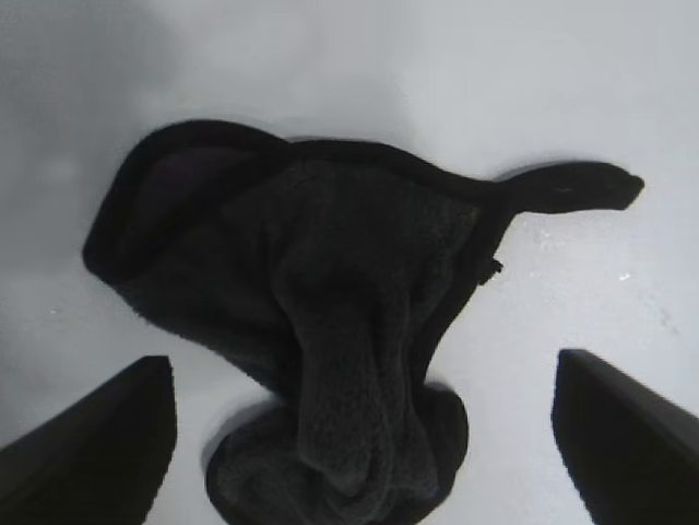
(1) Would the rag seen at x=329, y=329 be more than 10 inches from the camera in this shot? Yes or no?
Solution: no
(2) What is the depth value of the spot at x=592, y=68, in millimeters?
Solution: 187 millimeters
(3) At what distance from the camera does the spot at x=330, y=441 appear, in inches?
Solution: 6.2 inches
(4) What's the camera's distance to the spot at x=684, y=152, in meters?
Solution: 0.189 meters
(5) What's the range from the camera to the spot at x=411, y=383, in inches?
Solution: 7.5 inches
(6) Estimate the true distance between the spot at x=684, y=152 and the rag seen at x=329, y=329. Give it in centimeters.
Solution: 13.2 centimeters
